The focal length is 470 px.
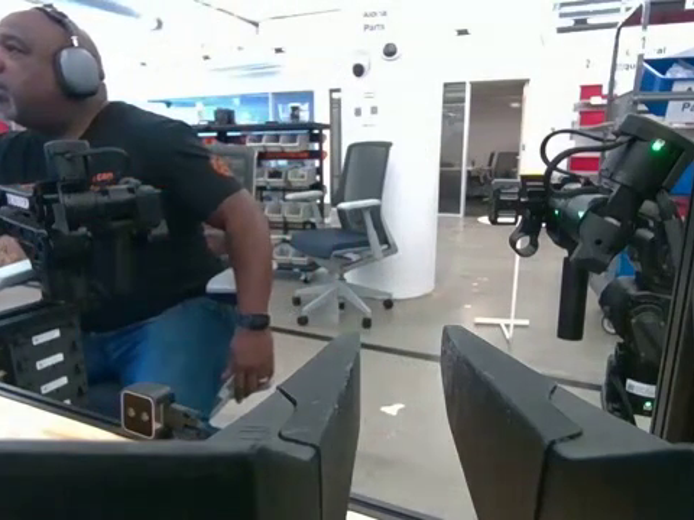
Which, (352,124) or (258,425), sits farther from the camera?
(352,124)

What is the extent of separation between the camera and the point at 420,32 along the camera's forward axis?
2.493 meters

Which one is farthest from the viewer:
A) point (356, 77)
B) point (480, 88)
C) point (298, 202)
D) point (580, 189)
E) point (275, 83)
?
point (275, 83)

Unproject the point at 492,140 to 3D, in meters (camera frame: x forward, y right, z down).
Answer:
(4.067, 1.272, -1.044)

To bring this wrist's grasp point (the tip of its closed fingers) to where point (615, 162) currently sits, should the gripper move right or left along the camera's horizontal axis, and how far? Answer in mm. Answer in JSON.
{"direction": "right", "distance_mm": 259}

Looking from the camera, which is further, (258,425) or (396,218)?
(396,218)

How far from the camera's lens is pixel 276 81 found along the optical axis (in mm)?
4561

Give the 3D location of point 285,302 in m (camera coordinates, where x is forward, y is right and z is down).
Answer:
(2.903, -0.378, 0.263)

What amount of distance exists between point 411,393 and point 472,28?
317.5cm

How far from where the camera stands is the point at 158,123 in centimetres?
83.7

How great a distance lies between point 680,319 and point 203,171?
0.751 m

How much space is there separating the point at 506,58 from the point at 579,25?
1.886 feet

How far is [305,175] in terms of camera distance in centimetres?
322.2

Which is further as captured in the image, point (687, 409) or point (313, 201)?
point (313, 201)

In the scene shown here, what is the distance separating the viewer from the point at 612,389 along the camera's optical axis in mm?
510

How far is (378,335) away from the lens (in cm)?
241.6

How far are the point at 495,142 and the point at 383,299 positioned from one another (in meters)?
2.086

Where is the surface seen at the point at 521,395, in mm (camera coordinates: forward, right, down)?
(68, 26, 20)

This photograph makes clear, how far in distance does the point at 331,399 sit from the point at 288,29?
16.069ft

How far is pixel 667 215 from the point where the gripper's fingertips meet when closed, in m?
0.444

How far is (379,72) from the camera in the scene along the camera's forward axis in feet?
8.473

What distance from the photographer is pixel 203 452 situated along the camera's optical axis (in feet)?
0.115

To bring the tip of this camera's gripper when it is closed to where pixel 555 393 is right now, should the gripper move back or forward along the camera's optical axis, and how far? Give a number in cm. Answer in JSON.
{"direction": "back", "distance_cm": 4.0}

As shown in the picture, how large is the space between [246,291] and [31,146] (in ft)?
1.441

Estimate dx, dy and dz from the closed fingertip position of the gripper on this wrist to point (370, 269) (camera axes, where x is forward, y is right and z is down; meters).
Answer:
(2.703, 0.130, 0.037)

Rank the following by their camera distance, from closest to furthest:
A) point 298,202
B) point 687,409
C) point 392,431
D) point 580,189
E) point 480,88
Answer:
point 687,409, point 580,189, point 392,431, point 298,202, point 480,88

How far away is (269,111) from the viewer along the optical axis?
4664 mm
